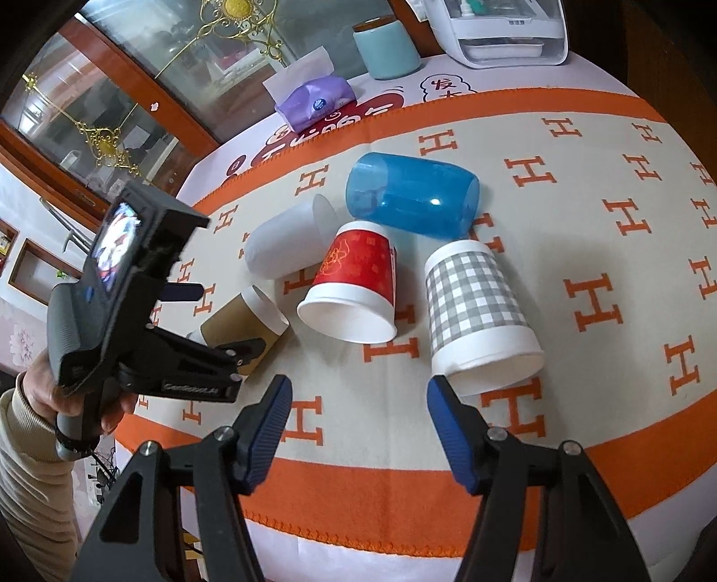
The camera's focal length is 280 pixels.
Q: Tell me the distance between the red cup located at (354, 286) and the blue plastic cup located at (412, 196).
[1] 9.0 centimetres
[2] 19.5 centimetres
[3] 42.3 centimetres
A: [1]
Q: If you stretched a string from the purple tissue pack located at (313, 100) straight to the white cup located at (287, 241), how long would it be?
[1] 34.3 centimetres
[2] 16.1 centimetres
A: [1]
Q: I'd like to know the distance between the orange-and-cream cloth located at (583, 224) and point (157, 331).
[1] 34.7 centimetres
[2] 17.9 centimetres
[3] 67.1 centimetres
[4] 9.2 centimetres
A: [1]
Q: Which is nearer to us in this shot, the blue plastic cup located at (412, 196) or the white cup located at (287, 241)?
[1] the blue plastic cup
[2] the white cup
A: [1]
Q: quick q: the red cup located at (354, 286) farther from cam than the grey checked cup located at (479, 309)?
[1] No
[2] Yes
A: [2]
